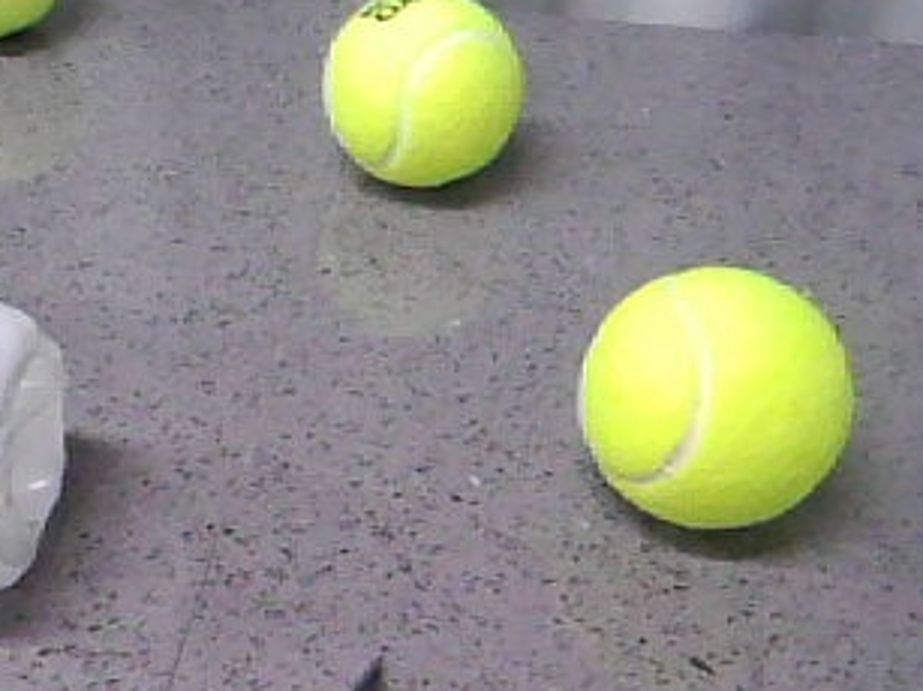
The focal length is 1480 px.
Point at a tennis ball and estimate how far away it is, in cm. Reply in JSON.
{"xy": [717, 383], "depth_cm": 35.2}
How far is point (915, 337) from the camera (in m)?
0.459
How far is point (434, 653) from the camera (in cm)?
35.3
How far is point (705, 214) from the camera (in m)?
0.513
